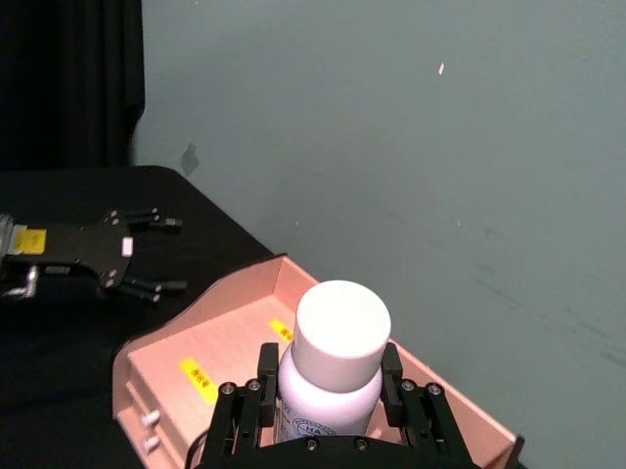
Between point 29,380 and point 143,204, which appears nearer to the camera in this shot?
point 29,380

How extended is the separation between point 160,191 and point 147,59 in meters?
0.350

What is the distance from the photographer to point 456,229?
46.1cm

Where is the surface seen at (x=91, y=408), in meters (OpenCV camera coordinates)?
(-0.209, 0.166, 0.364)

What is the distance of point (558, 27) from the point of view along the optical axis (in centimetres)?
35.6

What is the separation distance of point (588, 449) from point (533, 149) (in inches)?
12.72

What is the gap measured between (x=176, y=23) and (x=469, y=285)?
29.48 inches

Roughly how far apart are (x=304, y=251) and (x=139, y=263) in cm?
25.6

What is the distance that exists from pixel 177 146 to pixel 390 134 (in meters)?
0.550

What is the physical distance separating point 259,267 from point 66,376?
8.78 inches

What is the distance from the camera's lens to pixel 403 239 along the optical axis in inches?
20.19

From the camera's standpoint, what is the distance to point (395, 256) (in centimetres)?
52.6

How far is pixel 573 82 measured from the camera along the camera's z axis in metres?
0.357

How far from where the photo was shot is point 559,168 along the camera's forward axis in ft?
1.237

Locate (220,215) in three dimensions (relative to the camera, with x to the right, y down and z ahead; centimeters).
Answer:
(-17.7, -3.8, 76.2)

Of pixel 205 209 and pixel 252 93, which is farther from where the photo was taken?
pixel 205 209

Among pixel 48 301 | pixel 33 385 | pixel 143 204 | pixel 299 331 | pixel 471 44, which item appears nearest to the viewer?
pixel 299 331

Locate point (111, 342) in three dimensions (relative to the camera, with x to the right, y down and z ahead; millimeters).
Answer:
(-226, 123, 436)

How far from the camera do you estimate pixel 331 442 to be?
104mm

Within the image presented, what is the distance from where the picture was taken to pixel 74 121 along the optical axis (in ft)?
2.903

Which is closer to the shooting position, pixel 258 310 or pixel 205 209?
pixel 258 310

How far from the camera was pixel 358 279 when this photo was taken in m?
0.576

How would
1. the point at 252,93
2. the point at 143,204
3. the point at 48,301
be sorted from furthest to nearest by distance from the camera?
the point at 143,204
the point at 252,93
the point at 48,301
